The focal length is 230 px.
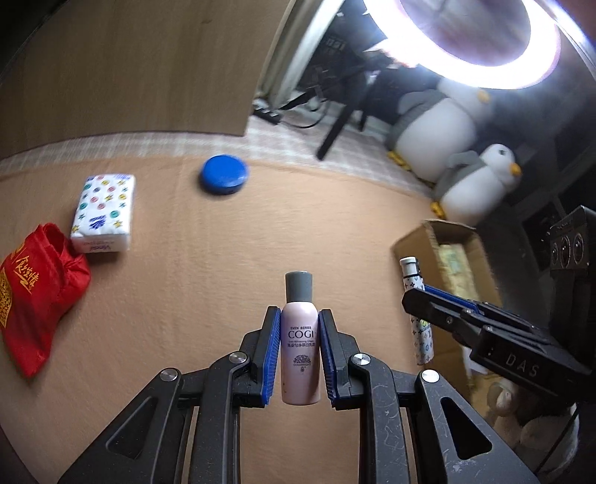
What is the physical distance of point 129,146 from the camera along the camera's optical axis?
205 millimetres

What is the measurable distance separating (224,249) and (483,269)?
1.257 ft

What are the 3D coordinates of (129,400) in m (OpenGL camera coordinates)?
(-0.130, -0.113, -0.112)

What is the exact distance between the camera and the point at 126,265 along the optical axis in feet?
0.513

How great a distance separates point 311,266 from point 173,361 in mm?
154

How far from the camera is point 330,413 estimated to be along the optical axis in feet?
0.551

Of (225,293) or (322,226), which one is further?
(322,226)

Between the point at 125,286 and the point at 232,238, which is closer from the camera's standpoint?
the point at 125,286

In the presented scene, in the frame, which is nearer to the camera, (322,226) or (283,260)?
(283,260)

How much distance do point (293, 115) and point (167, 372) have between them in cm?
39.6

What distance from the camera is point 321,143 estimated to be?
339 millimetres

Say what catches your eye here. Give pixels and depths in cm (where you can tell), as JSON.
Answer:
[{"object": "red pouch", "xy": [32, 293]}, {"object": "lighter", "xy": [423, 341], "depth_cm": 13.9}, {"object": "lit ring light", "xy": [472, 41]}, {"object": "tissue pack", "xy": [104, 212], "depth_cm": 13.2}, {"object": "pink bottle", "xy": [300, 349], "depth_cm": 10.5}, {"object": "blue round lid", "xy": [224, 174], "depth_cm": 22.1}]

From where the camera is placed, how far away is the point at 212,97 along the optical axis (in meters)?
0.219

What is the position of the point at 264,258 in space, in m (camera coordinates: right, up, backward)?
(-0.032, -0.005, -0.212)

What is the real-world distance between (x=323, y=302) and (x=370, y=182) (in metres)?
0.218

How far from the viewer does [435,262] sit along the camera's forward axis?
0.218 meters

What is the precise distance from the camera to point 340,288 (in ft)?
0.752

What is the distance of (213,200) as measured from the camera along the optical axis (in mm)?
217
